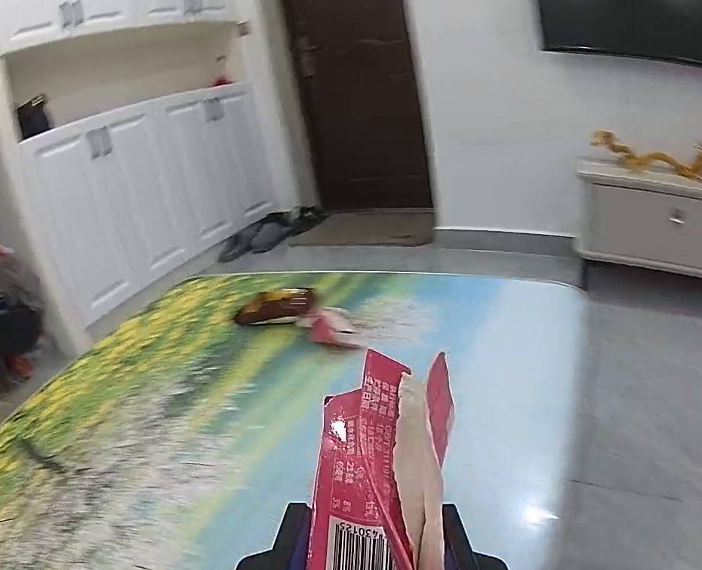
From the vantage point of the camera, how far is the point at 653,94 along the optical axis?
1.294 meters

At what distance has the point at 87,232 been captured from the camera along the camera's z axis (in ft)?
5.591

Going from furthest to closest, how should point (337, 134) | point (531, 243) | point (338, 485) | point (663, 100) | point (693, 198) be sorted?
point (337, 134), point (531, 243), point (663, 100), point (693, 198), point (338, 485)

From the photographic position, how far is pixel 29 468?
0.340m

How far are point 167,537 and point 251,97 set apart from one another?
2.652 meters

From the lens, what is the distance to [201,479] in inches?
11.46

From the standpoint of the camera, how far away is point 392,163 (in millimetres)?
2569

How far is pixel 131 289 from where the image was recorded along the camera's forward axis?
1.913 meters

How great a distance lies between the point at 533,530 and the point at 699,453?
83.9 cm

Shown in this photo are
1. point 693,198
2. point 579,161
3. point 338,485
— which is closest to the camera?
point 338,485

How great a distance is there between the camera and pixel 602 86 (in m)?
1.384

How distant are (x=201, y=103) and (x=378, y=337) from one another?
2.207 meters

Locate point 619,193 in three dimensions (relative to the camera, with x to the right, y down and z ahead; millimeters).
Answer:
(821, -334, 1272)

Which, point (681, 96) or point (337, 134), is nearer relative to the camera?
point (681, 96)

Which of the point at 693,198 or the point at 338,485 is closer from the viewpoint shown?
the point at 338,485

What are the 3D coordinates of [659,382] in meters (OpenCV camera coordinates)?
(0.771, 0.200, 0.960)

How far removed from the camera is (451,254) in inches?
75.10

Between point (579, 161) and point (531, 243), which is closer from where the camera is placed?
point (579, 161)

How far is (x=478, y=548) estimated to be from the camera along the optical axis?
203 millimetres

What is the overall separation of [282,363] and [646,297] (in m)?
1.423

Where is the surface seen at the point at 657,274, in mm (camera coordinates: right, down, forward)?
(1155, -108, 1508)

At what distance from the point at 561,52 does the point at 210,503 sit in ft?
5.524

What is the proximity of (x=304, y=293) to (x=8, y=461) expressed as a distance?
36.1cm
